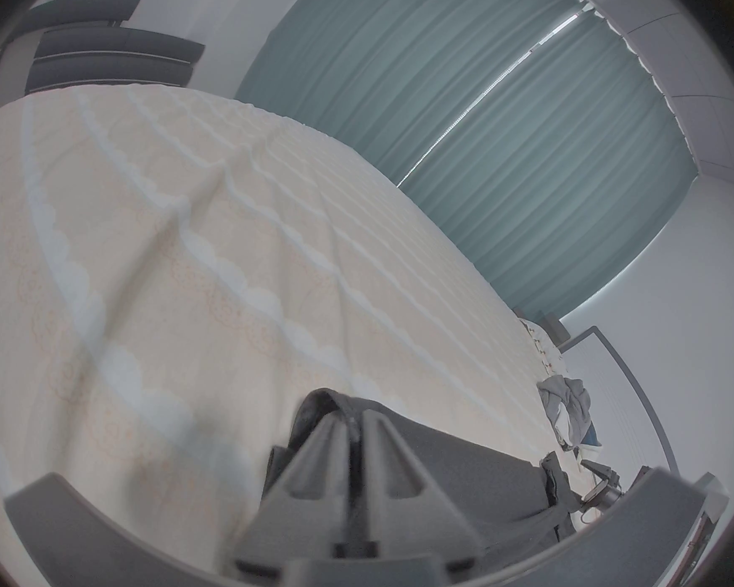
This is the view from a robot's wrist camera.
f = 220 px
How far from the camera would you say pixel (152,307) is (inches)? The camera is 3 in from pixel (152,307).
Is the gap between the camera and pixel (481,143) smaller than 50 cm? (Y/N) N
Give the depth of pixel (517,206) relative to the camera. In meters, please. That's 1.28 m.
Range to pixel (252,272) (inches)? Maybe 5 in.
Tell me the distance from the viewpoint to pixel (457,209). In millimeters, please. 1402 mm or so.
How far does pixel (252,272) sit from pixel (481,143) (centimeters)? roughly 163 cm
